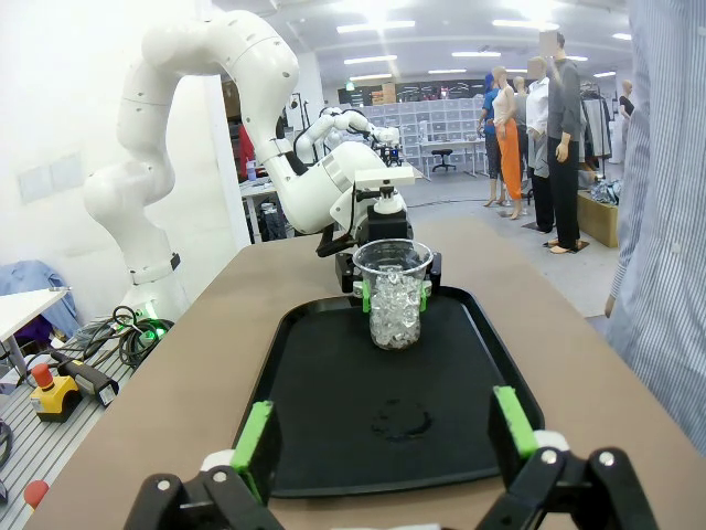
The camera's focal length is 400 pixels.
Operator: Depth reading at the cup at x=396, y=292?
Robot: approximately 41.0 centimetres
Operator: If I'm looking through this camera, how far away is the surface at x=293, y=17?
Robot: approximately 412.4 centimetres
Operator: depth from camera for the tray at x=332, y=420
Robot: approximately 34.5 centimetres
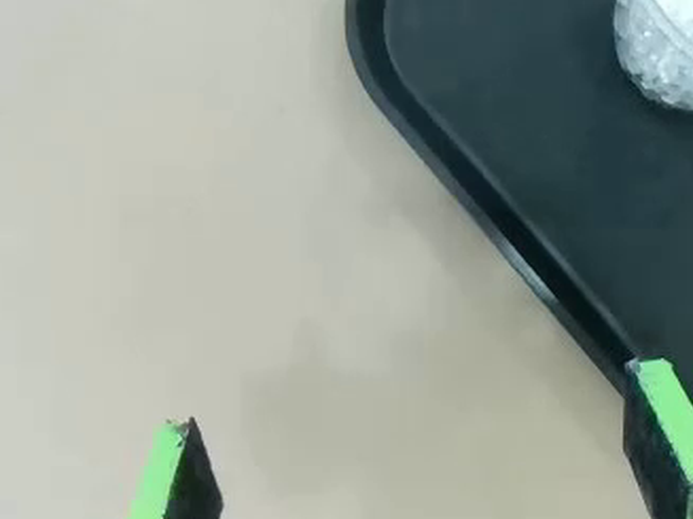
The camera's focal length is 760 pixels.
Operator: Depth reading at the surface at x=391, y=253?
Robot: approximately 30.5 centimetres
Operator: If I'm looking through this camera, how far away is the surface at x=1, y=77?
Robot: approximately 34.0 centimetres
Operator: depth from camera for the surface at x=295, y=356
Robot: approximately 31.2 centimetres
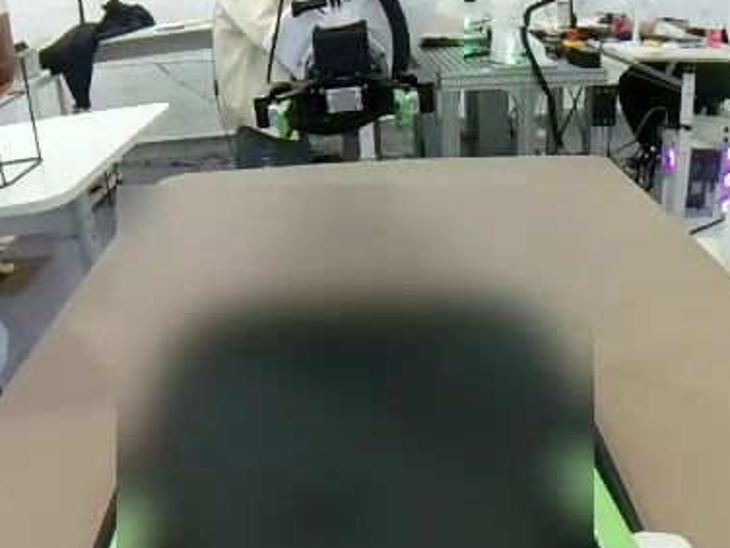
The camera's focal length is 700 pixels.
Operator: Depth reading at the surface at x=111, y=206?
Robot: approximately 333.3 centimetres
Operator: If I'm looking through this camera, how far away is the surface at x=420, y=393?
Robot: approximately 9.3 centimetres
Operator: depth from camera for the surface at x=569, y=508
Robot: approximately 8.5 centimetres
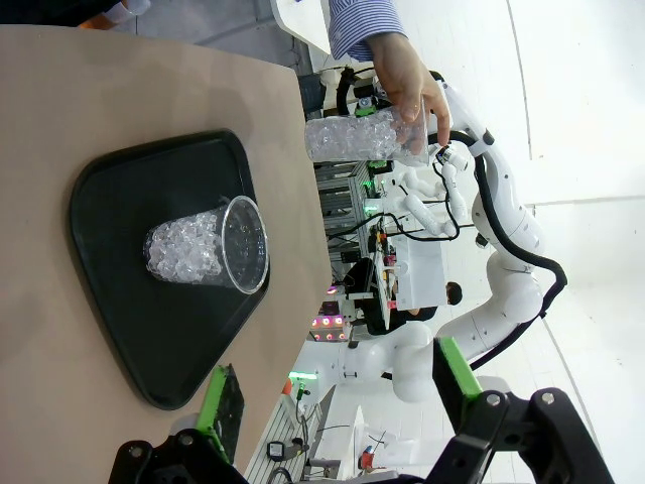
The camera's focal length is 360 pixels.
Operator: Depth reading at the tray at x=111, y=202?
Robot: approximately 29.5 centimetres
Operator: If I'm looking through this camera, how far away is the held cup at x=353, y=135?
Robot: approximately 42.5 centimetres
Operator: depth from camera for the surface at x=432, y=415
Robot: approximately 290.3 centimetres
